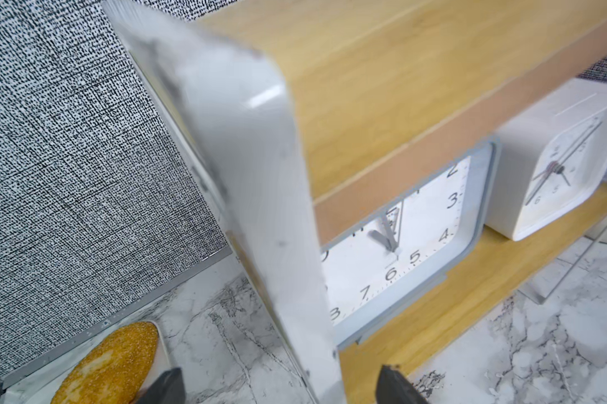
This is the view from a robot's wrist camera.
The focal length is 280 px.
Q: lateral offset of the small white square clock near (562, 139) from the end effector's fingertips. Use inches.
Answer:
7 inches right, more or less.
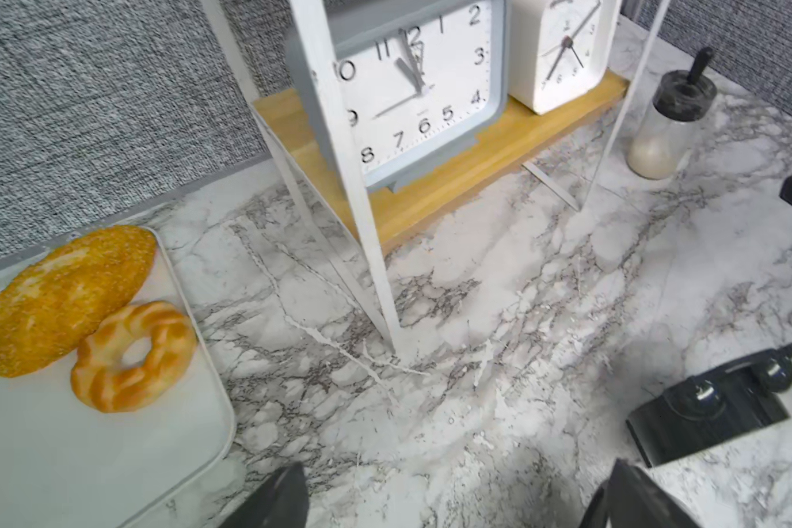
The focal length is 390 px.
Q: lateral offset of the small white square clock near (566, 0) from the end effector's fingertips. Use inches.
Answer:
3 inches right, more or less.
